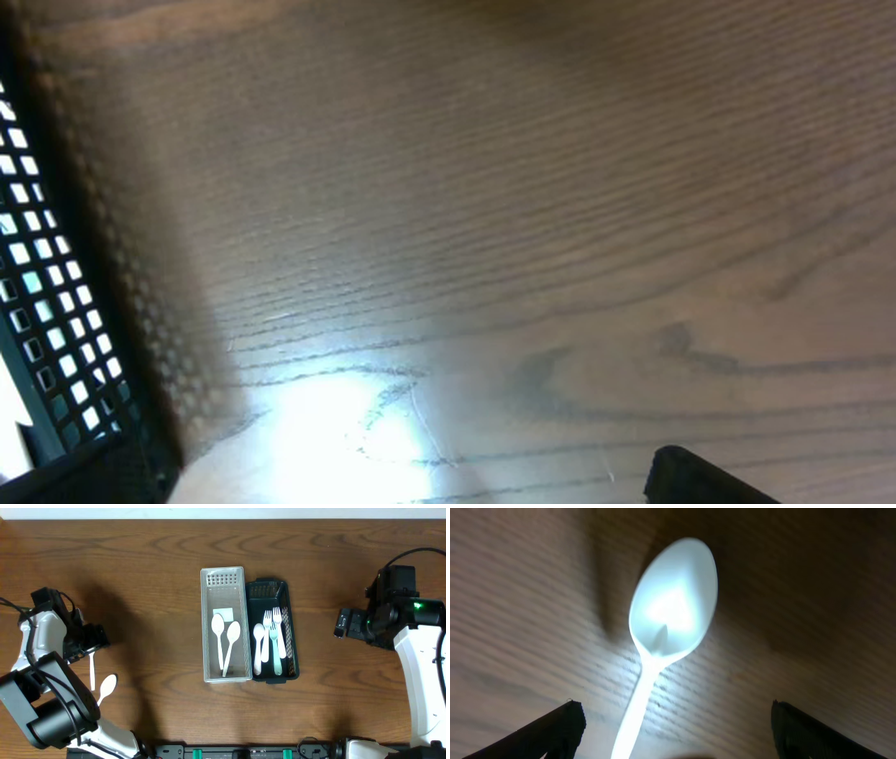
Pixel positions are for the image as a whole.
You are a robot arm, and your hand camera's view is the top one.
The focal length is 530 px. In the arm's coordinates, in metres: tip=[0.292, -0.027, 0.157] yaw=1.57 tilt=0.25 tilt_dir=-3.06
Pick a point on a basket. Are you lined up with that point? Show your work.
Basket: pixel (20, 306)
Going straight down, the gripper lands at: (401, 296)
Gap right in the image ≈ -0.141 m
Gap up in the image ≈ 0.009 m
Image right, in the arm's axes = (cos(yaw), sin(yaw)) = (cos(1.57), sin(1.57)) = (0.001, 1.000)
Image up, in the arm's axes = (-sin(yaw), cos(yaw)) = (-1.000, 0.001)
Move = gap right * image right + gap up * image up = -0.141 * (0.001, 1.000) + 0.009 * (-1.000, 0.001) = (-0.009, -0.141) m
Goal = tip + move = (0.292, -0.027) + (-0.009, -0.141) = (0.283, -0.168) m
Length of the move = sqrt((-0.009)^2 + (-0.141)^2) = 0.141 m
Lined up (within 0.02 m)? 0.141 >= 0.02, so no
